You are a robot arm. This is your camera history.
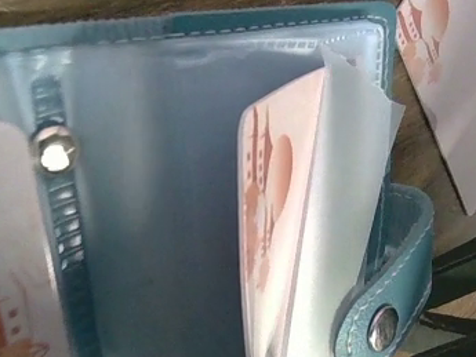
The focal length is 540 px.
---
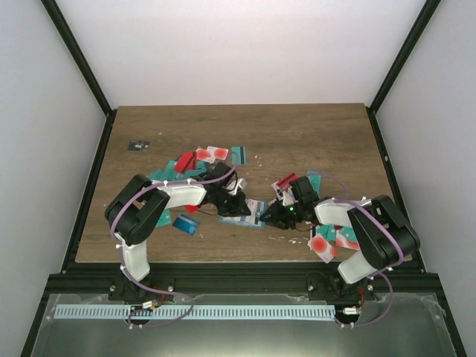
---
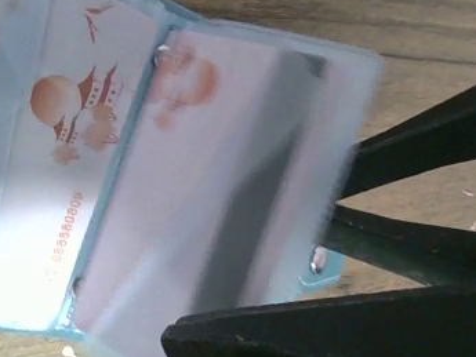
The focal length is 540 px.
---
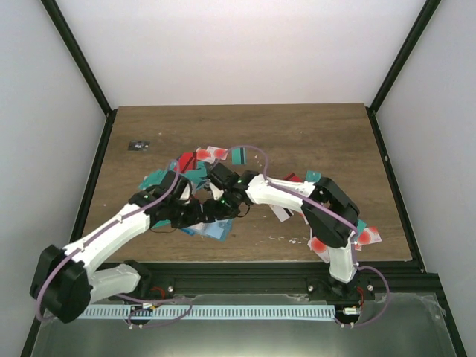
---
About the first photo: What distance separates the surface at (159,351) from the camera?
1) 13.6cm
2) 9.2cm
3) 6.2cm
2) 9.2cm

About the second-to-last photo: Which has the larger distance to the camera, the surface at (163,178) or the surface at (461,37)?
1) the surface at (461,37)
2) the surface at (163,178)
1) the surface at (461,37)

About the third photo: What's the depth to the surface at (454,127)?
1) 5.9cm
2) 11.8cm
2) 11.8cm

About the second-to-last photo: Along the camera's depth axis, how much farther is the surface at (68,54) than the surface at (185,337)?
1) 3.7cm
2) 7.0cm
1) 3.7cm

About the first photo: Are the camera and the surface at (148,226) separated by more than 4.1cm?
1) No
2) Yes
2) Yes

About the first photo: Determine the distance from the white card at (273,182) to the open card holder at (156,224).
2.0cm

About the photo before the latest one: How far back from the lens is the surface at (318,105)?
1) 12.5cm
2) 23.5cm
1) 12.5cm

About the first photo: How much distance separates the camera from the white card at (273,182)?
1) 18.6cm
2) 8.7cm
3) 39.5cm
2) 8.7cm

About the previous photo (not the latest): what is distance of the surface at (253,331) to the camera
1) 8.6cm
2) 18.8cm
1) 8.6cm

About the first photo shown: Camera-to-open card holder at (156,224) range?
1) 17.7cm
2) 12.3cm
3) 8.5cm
3) 8.5cm

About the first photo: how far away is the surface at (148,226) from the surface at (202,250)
1.2cm

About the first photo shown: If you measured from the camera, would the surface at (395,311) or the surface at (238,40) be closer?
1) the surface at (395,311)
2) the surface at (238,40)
2) the surface at (238,40)

